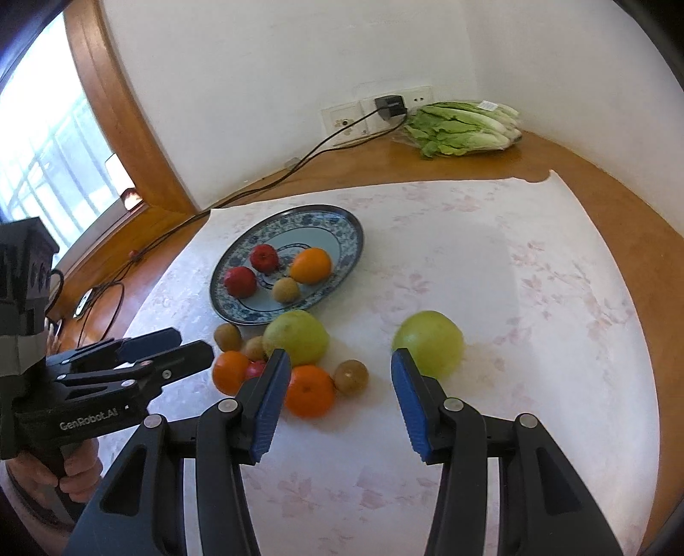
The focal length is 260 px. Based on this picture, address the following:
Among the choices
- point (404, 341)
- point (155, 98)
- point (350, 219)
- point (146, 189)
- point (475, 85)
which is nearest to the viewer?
point (404, 341)

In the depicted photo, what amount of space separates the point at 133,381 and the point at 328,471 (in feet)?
0.410

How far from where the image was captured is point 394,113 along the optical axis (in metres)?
0.429

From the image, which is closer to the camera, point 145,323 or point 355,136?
point 145,323

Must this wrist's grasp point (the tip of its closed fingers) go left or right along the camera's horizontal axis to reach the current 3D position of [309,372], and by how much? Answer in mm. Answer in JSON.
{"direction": "left", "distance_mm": 21}

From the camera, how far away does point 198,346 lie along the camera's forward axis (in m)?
0.144

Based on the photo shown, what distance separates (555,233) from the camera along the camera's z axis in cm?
19.9

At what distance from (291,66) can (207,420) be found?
0.570 m

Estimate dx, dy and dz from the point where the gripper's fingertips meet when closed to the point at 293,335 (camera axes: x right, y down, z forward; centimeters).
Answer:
(-3.3, -0.6, 4.2)

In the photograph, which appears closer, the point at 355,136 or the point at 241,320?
the point at 241,320

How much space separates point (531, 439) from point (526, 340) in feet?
0.415

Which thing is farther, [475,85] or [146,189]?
[475,85]

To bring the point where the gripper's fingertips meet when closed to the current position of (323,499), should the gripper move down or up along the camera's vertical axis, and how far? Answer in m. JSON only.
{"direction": "down", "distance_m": 0.095}

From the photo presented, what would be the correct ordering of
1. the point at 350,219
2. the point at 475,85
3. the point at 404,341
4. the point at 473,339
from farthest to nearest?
the point at 475,85
the point at 350,219
the point at 473,339
the point at 404,341

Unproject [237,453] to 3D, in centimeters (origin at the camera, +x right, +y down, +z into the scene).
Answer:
(-3.0, 4.7, 6.1)

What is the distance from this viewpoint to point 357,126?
1.605 ft

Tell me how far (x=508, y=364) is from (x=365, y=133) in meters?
0.528

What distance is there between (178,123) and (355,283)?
487 millimetres

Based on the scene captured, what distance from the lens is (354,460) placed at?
0.141m

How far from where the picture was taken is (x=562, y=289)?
163 millimetres

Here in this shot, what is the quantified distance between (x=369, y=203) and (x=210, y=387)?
0.276m

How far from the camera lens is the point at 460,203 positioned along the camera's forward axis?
10.81 inches

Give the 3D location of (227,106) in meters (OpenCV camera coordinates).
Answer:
(-0.223, -0.357, 0.395)

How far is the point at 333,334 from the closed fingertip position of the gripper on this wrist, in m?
0.082

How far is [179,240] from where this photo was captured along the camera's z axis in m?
0.454

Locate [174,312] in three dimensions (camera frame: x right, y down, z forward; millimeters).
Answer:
(-216, 30, 293)

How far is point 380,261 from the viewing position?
0.249m
